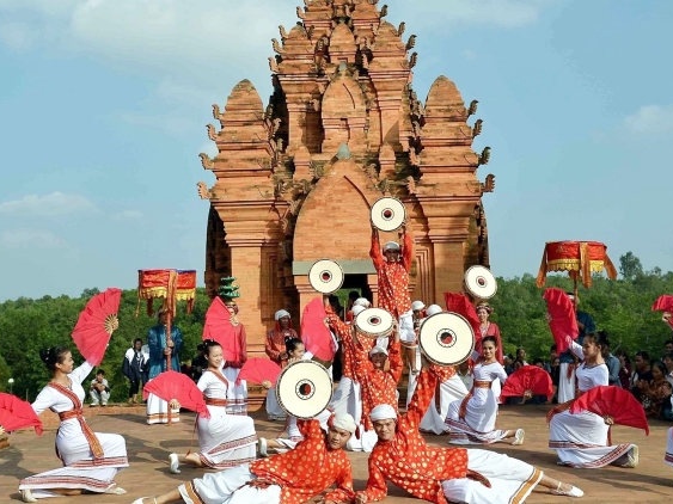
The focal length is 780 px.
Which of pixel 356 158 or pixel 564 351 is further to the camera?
pixel 356 158

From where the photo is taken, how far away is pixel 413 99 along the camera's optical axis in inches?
730

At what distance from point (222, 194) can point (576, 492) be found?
11109 mm

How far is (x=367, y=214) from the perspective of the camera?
15.3 m

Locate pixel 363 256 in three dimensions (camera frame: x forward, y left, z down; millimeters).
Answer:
(15252, -537, 80)

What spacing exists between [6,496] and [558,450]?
5.19 metres

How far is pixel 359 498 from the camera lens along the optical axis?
5.91 metres

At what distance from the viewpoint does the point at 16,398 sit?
271 inches

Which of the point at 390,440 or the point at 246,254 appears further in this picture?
the point at 246,254

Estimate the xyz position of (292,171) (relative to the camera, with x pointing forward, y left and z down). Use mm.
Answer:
(16816, 941, -1726)

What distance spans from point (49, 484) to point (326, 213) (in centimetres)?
908

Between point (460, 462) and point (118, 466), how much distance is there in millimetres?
3084

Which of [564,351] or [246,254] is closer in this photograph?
[564,351]

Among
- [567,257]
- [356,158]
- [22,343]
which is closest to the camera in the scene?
[567,257]

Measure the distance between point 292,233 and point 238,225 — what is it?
1.21m

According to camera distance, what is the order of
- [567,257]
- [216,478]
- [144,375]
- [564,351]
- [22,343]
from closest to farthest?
[216,478] < [564,351] < [567,257] < [144,375] < [22,343]

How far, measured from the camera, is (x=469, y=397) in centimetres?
900

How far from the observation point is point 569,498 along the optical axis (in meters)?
6.19

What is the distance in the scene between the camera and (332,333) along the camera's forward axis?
35.8ft

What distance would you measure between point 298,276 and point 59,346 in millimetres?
8063

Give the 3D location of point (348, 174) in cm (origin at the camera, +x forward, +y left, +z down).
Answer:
(1533, -24, -151)

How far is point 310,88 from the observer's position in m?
18.5

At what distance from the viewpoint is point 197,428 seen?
7873mm
